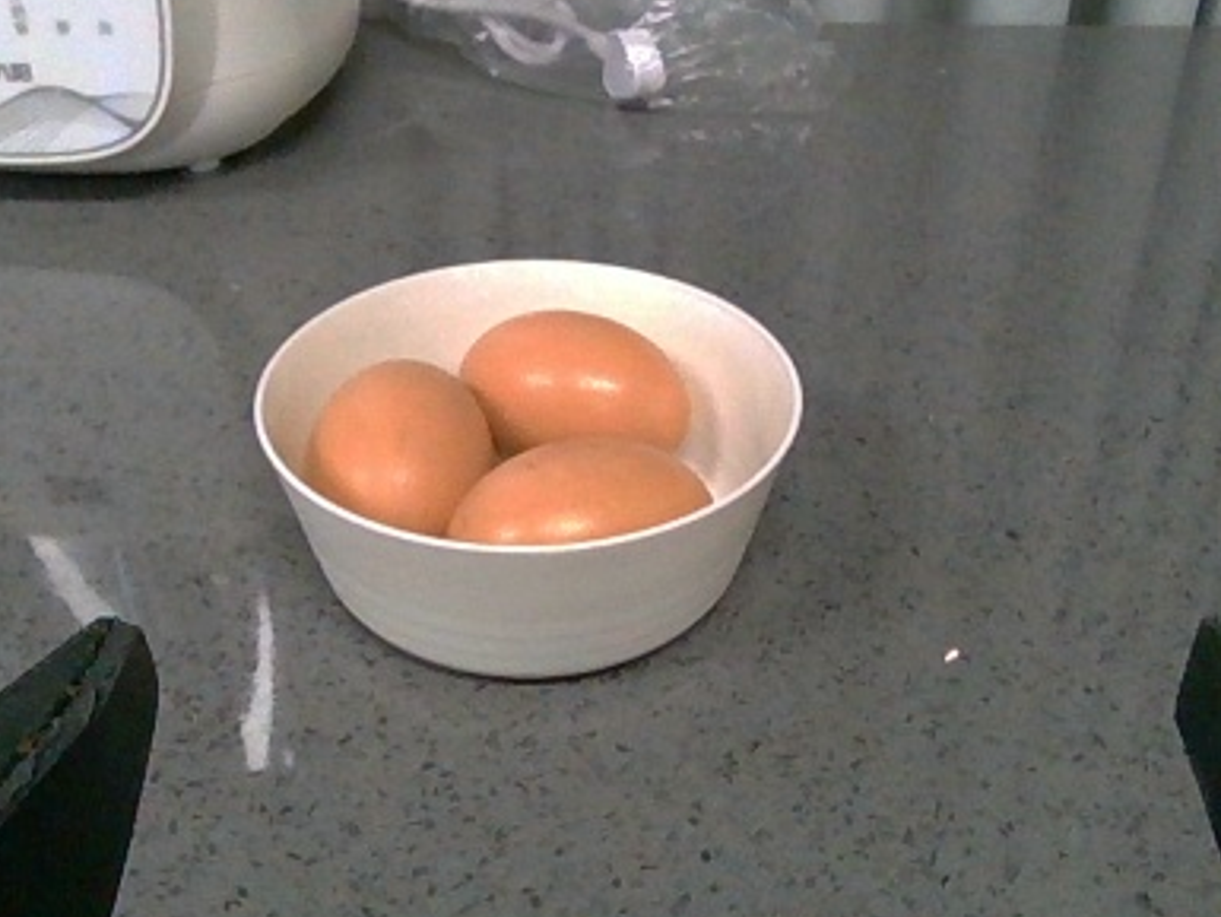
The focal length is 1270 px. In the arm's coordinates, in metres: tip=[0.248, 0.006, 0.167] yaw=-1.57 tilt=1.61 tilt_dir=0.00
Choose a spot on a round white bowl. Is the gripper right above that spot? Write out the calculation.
Round white bowl: at (531, 594)
Where the gripper would land: below the picture
Gap right in the picture ≈ -0.013 m
Gap up in the picture ≈ 0.113 m
Picture right, in the arm's axes = (cos(yaw), sin(yaw)) = (cos(-1.57), sin(-1.57)) = (0.001, -1.000)
Picture up, in the arm's axes = (-sin(yaw), cos(yaw)) = (1.000, 0.001)
Move = gap right × picture right + gap up × picture up = -0.013 × (0.001, -1.000) + 0.113 × (1.000, 0.001) = (0.113, 0.013) m
New position = tip + move = (0.248, 0.006) + (0.113, 0.013) = (0.361, 0.019) m
Distance to move = √(0.113² + 0.013²) = 0.114 m
Lined up (within 0.02 m)? 0.114 ≥ 0.02, so no
